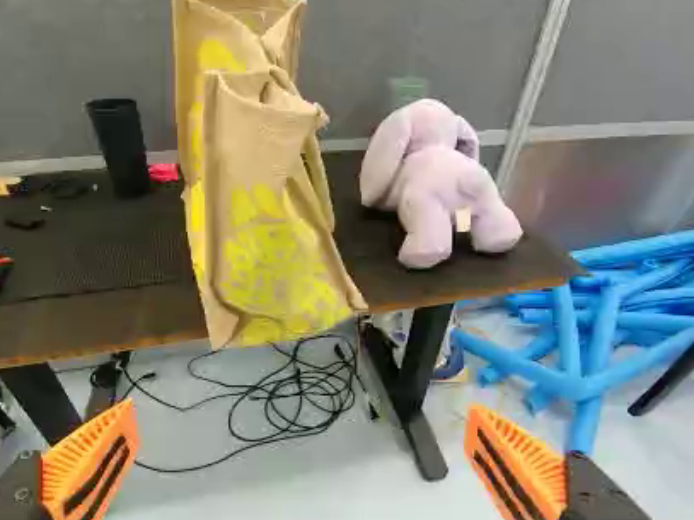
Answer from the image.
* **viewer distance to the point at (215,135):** 36.7 cm
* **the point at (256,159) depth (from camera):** 35.5 cm
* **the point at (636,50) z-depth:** 123.0 cm
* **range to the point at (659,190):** 156.2 cm
